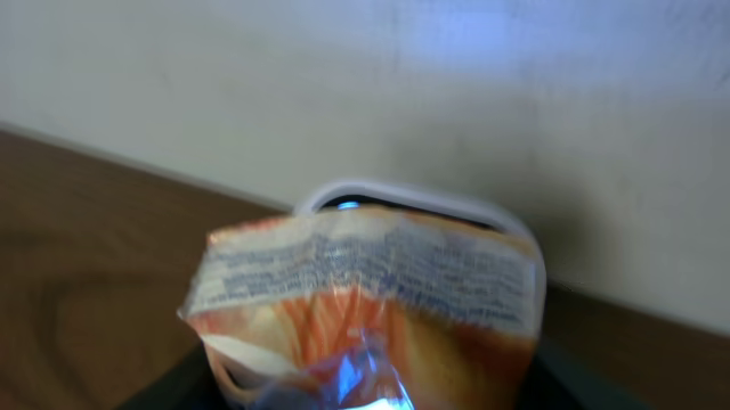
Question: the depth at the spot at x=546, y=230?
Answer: 0.181 metres

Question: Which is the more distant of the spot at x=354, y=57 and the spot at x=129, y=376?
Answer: the spot at x=129, y=376

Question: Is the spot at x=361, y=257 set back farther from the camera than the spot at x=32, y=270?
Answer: nope

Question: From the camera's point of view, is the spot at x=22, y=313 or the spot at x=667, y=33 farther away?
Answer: the spot at x=22, y=313

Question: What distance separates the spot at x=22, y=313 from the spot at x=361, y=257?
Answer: 0.228 metres

